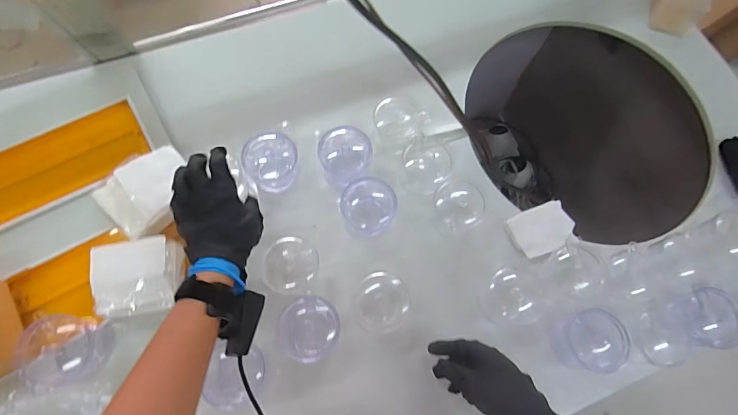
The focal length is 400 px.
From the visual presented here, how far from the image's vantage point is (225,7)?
1708mm

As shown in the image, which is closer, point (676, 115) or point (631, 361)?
point (631, 361)

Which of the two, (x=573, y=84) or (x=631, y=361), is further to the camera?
(x=573, y=84)

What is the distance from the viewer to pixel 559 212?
645 millimetres

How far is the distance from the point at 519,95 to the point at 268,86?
89.8 centimetres

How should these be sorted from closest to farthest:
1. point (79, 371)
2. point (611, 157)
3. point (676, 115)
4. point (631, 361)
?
1. point (79, 371)
2. point (631, 361)
3. point (676, 115)
4. point (611, 157)

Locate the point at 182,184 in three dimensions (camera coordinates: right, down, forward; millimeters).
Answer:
(-224, -28, 483)

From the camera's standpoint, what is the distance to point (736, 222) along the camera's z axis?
2.022 ft

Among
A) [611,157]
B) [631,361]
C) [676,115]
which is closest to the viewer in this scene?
[631,361]

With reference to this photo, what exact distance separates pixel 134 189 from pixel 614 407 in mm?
1461

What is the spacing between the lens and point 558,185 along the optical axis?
4.343 ft

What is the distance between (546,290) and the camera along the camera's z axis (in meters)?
0.576

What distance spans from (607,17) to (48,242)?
3.864 ft

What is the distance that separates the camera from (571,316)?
56.0 cm

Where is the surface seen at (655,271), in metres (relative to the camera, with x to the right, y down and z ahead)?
(0.416, 0.093, 0.587)

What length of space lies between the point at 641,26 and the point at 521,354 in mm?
726

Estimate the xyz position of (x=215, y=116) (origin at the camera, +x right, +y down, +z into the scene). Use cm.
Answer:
(-26.7, -15.9, 70.2)

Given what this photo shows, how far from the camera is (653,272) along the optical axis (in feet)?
1.929

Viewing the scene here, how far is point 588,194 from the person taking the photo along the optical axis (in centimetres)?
121.5

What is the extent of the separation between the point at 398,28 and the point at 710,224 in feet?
3.542

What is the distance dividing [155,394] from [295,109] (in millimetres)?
520

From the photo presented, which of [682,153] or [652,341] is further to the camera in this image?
[682,153]

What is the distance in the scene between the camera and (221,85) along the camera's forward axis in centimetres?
75.7
